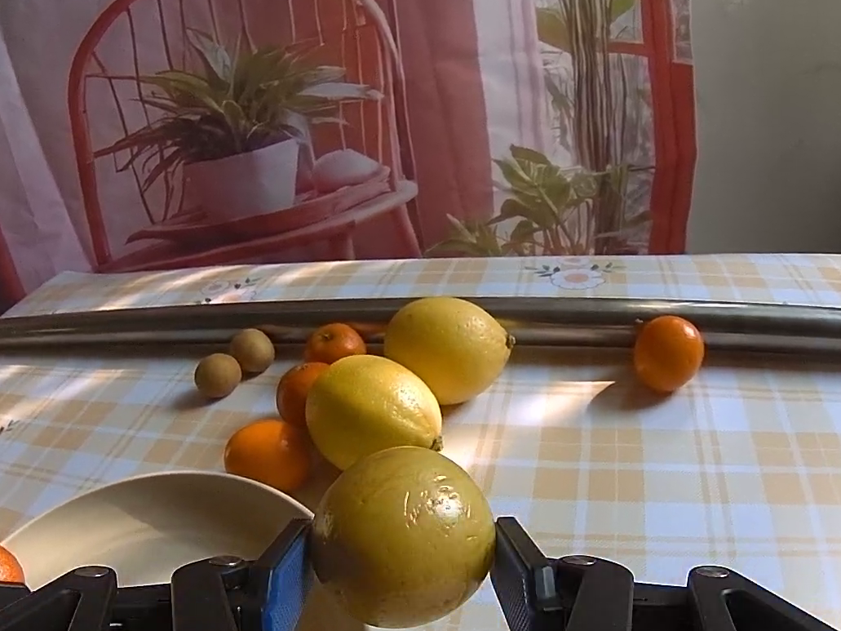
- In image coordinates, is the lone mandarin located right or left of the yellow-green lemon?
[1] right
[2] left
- 1
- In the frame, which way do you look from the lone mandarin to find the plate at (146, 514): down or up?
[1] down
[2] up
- 1
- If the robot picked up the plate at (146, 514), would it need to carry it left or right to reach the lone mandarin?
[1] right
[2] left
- 1
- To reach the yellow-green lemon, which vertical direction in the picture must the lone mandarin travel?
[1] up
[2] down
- 2
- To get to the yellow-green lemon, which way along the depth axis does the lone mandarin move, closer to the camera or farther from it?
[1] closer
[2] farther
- 1
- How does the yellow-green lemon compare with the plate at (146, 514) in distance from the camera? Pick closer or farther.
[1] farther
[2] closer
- 2
